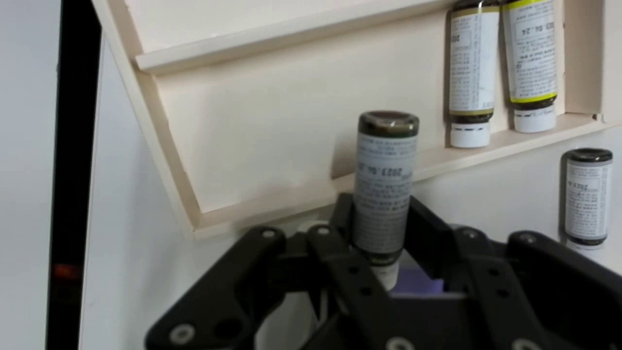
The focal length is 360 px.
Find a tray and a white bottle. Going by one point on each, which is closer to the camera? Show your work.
Tray: pixel (291, 121), depth ≈ 20.5 cm
White bottle: pixel (386, 191), depth ≈ 14.1 cm
Depths: 14.1 < 20.5
Closer to the camera: white bottle
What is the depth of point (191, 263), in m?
0.22
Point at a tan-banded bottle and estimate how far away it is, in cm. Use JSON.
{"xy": [472, 68], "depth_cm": 19.4}
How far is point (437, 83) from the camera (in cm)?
21.4
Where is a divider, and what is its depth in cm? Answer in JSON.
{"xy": [291, 36], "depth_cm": 17.5}
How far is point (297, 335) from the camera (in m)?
0.24
